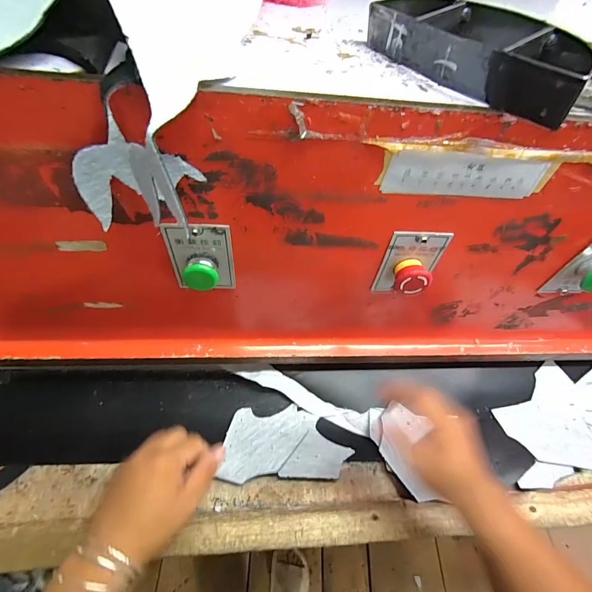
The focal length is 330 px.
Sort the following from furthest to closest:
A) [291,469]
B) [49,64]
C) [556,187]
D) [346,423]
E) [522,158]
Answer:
[346,423] > [291,469] > [556,187] > [522,158] > [49,64]

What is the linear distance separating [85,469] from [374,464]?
1.234 feet

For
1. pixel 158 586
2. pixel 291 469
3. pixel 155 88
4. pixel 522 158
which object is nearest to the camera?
pixel 155 88

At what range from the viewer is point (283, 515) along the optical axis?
37.9 cm

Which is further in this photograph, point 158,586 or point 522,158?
point 158,586

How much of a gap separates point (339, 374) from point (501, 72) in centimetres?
40.3

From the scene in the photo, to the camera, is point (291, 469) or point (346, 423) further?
point (346, 423)

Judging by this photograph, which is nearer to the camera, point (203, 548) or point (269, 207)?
point (269, 207)

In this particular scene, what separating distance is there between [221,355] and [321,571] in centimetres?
102.4

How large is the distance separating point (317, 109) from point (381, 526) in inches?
16.91

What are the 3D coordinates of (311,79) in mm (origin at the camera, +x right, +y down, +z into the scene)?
(12, -160, 240)

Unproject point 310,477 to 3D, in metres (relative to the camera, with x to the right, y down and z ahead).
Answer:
(0.019, 0.235, 0.420)

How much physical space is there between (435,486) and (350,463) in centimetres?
17.0

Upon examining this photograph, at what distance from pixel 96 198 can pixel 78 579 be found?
0.288m

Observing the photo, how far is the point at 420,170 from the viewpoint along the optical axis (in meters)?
0.254

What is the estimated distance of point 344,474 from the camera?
439 millimetres

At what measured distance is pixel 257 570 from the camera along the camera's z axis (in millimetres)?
1041

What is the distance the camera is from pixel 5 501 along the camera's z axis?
0.393 metres

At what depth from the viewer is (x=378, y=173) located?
25.6cm

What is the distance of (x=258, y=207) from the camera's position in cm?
28.0

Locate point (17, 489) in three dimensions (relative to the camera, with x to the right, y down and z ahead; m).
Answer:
(-0.339, 0.236, 0.402)

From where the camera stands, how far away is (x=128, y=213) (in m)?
0.277

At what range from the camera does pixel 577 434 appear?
19.42 inches
